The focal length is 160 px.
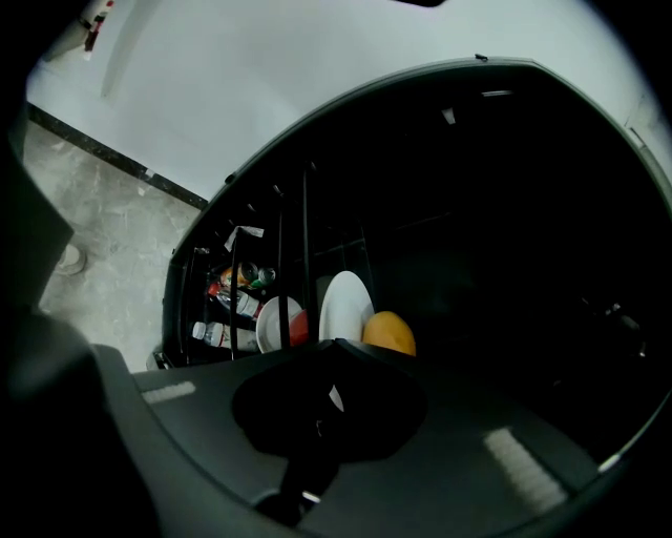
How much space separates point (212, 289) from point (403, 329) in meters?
0.460

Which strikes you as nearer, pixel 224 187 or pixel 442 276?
pixel 224 187

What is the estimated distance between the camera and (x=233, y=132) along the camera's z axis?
33.4 centimetres

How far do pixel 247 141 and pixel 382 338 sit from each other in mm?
604

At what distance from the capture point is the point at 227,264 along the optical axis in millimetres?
447

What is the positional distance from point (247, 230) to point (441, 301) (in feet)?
1.488

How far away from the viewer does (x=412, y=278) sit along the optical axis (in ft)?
1.146

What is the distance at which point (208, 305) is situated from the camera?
0.477 meters

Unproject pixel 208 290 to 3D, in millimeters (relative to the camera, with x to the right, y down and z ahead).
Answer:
(-352, 66, 358)

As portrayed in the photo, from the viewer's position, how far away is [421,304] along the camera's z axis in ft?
1.074

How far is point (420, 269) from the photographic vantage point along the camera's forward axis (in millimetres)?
344

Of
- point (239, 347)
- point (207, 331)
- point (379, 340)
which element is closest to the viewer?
point (379, 340)

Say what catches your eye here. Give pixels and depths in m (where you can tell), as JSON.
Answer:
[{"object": "white bowl", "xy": [275, 321], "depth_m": 0.326}, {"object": "round white plate", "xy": [341, 299]}]

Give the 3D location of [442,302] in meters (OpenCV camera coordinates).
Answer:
(0.230, 0.079, 0.307)

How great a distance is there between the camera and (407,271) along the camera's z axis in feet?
1.170

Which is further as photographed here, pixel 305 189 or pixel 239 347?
pixel 239 347

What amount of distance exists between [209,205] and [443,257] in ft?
1.676

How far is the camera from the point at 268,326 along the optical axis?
306 millimetres
